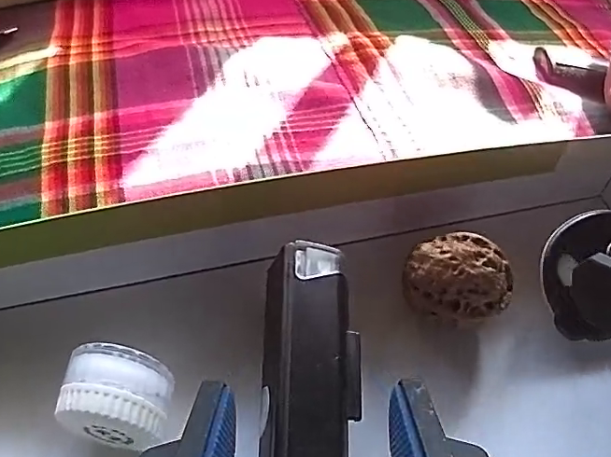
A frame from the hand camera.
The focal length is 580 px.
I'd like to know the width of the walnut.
3.2 centimetres

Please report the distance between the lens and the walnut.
15.3 centimetres

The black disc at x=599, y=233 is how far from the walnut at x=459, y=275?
5.5 centimetres

